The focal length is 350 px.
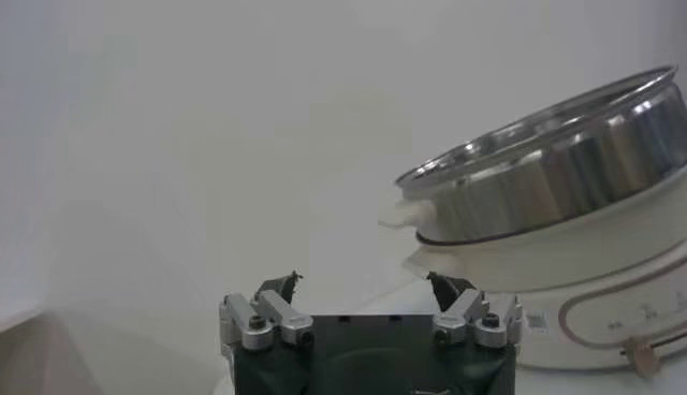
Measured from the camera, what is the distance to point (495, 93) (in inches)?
27.61

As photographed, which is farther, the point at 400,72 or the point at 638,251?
the point at 400,72

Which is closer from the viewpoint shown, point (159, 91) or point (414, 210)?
point (414, 210)

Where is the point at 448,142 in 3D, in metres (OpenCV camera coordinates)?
(0.203, -0.112, 0.696)

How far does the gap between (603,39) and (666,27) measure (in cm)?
15.2

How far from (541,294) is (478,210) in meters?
0.096

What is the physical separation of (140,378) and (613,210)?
839 mm

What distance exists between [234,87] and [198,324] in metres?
0.469

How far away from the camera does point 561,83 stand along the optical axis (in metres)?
0.721

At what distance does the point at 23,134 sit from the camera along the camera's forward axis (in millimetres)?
627

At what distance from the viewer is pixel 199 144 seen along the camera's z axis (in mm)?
659

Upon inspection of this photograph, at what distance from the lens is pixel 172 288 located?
689mm

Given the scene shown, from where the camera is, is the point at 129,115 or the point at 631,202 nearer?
the point at 631,202

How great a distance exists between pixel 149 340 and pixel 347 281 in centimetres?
41.2

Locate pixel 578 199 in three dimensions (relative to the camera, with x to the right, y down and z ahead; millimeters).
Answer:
(185, 0, 278)

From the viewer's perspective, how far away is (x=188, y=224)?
677 millimetres

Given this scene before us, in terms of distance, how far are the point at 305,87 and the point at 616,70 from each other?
0.657m

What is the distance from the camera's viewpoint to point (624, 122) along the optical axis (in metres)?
0.268

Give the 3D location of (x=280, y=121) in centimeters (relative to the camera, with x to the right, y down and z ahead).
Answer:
(-12.2, -14.5, 66.5)

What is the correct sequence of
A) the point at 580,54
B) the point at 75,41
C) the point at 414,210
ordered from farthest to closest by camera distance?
the point at 580,54 > the point at 75,41 > the point at 414,210

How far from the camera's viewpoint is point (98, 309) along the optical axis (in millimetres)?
682

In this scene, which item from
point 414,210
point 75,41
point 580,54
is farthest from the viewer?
point 580,54

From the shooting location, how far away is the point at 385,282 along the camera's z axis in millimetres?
724
